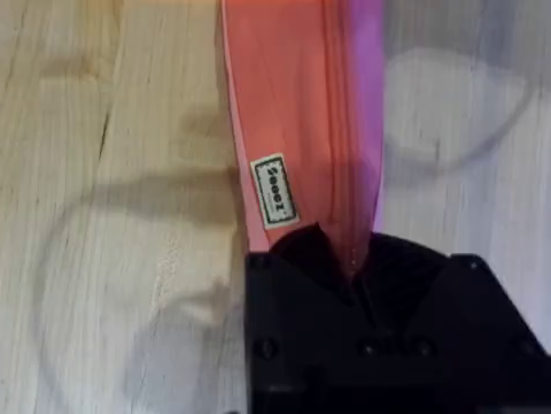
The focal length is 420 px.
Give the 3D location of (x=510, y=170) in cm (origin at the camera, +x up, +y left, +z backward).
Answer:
(2.3, -14.8, -28.0)

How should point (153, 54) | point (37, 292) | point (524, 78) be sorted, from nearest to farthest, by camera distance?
point (37, 292) < point (153, 54) < point (524, 78)

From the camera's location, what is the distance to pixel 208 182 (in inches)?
10.16

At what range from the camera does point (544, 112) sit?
0.29 meters

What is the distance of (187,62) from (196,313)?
0.515ft

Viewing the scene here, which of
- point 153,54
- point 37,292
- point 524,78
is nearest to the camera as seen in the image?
point 37,292

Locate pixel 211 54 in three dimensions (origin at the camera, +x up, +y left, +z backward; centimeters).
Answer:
(9.7, 4.1, -26.6)

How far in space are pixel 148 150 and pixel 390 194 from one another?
0.15 metres

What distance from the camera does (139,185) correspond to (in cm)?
25.3

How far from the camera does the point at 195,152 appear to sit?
0.849 feet

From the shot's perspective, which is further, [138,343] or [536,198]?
[536,198]

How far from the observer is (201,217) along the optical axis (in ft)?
0.84

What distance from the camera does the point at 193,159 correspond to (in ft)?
0.85

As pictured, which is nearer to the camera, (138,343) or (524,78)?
(138,343)

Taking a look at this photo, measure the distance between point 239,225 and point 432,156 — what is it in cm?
13.0

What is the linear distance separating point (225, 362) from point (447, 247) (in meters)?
0.15

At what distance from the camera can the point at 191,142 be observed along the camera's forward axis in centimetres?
25.9

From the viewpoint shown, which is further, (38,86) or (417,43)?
(417,43)

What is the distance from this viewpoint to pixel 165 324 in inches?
9.74

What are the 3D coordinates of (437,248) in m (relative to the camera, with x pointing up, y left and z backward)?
(-0.026, -0.100, -0.270)

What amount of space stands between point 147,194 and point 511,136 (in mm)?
234

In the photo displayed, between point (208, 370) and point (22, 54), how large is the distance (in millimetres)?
229

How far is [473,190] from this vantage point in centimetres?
27.6
